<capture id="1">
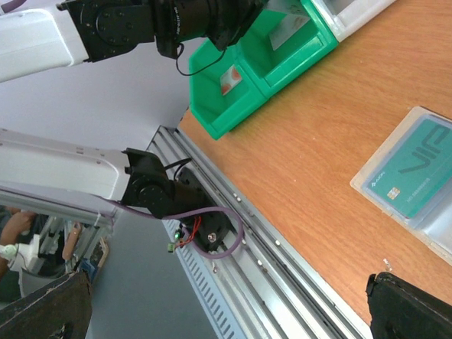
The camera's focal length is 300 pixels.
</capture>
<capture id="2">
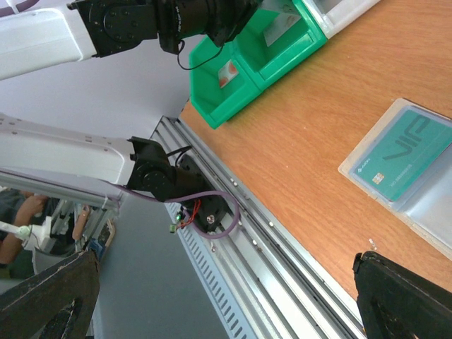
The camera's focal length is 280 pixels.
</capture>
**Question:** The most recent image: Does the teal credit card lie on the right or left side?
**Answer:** Right

